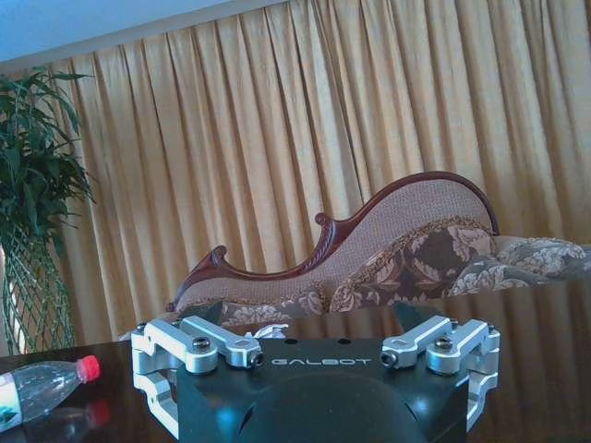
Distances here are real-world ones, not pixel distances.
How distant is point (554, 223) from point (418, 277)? ~49.2 inches
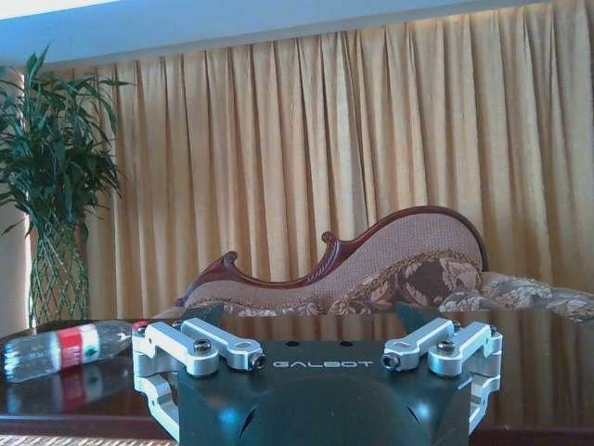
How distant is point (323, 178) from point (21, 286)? ~94.9 inches
